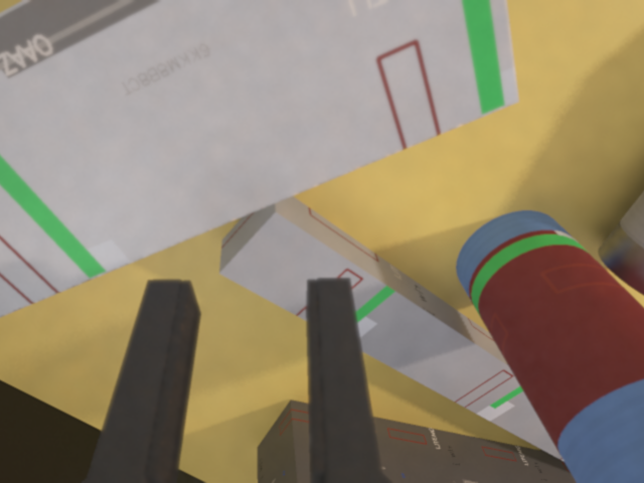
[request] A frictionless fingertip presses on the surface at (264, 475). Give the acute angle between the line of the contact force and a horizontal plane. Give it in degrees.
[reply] 0°.
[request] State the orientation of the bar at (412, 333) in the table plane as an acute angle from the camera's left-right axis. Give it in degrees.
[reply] 42°.
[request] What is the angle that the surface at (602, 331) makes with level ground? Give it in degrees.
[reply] 90°.
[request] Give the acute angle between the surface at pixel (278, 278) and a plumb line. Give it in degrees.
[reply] 90°.
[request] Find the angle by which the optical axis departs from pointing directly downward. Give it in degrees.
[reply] 36°.
